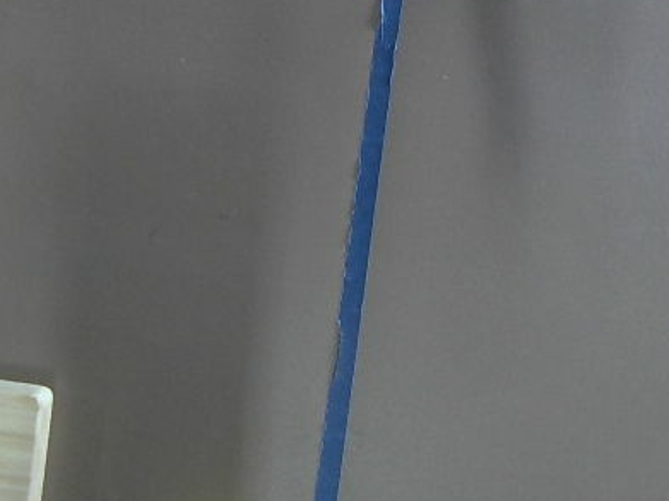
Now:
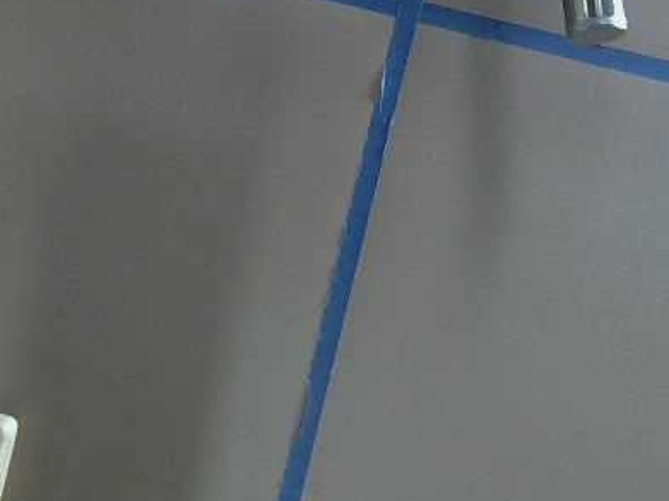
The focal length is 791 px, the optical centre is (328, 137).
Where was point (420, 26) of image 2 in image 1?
out of view
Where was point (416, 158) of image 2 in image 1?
[425, 81]
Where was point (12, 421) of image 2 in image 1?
[46, 390]
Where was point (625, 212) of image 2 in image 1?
[650, 113]
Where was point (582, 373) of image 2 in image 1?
[622, 284]
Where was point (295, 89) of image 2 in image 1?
[292, 25]
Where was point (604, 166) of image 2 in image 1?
[624, 68]
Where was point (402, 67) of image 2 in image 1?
out of view
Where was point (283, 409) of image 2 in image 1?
[316, 352]
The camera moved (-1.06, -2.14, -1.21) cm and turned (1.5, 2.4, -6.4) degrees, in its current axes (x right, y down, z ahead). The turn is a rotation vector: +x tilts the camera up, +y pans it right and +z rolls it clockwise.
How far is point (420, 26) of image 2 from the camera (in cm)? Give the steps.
Match in image 1: out of view, so can't triangulate
Depth ≈ 37.6 cm
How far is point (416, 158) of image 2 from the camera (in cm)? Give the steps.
Match in image 1: (425, 81)
Lens distortion: small
With the camera's turn undone = (425, 81) rotated by (-1.5, -2.4, 6.4) degrees = (396, 111)
Disparity in y = 111 - 158 = -47 px
Pixels from centre = 111 - 137 = -26 px
Depth = (focal length * move down - pixels from centre * move ahead) / disparity = (791 * (-2.14) - (-26) * (-1.21)) / (-47) = (-1692.74 - 31.46) / (-47) = -1724.2 / (-47) = 36.7 cm
